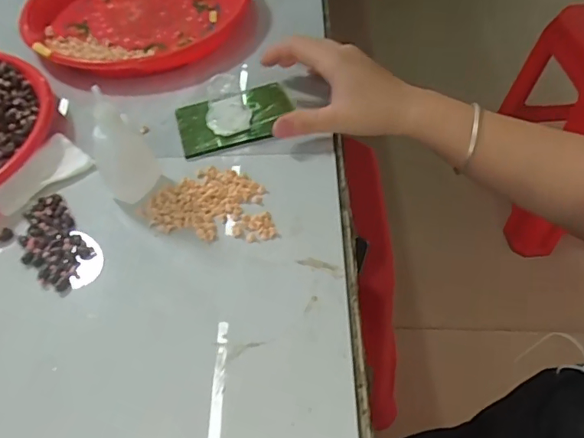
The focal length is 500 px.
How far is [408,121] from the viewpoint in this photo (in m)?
0.40

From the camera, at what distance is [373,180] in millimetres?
671

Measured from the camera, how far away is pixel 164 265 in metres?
0.35

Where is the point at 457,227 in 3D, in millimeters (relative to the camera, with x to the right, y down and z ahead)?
(380, 20, 1142)

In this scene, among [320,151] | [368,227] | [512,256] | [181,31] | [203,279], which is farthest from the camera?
[512,256]

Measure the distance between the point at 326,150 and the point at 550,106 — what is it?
1.22 metres

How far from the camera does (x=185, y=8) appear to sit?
0.54 metres

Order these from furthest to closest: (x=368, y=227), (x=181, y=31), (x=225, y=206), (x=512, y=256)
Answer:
(x=512, y=256), (x=368, y=227), (x=181, y=31), (x=225, y=206)

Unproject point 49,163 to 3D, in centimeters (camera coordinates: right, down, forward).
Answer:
(-19.4, -4.4, 39.6)

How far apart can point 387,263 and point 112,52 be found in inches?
17.00

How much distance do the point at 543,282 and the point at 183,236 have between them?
3.553ft

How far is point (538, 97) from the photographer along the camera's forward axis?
4.460ft

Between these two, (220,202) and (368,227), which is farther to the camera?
(368,227)

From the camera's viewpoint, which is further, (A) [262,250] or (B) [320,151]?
(B) [320,151]

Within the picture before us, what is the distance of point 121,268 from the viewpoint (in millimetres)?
348

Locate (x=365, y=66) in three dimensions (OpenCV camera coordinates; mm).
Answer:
(58, -121, 395)

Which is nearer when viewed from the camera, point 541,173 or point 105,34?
point 541,173

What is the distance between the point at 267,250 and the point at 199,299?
0.06m

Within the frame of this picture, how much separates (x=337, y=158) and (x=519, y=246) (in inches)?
35.96

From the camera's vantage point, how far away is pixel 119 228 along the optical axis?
1.201ft

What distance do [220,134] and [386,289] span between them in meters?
0.37

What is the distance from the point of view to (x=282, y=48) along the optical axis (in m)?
0.42

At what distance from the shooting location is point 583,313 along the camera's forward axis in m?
1.18
